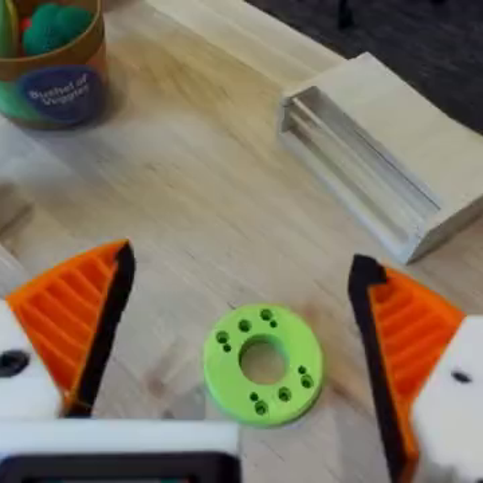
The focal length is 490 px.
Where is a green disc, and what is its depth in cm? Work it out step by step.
Position in the image: (266, 404)
Endpoints: (263, 305), (263, 424)
Size in pixels = 424 − 305 = 119 px
Physical size ≈ 8.7 cm
Depth = focal length × physical size ÷ size in pixels = 490 × 8.7 ÷ 119 = 35.8 cm
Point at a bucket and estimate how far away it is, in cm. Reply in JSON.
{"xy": [44, 89], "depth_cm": 43.1}
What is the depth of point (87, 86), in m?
0.46
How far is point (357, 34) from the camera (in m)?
1.94
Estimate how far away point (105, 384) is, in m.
0.36
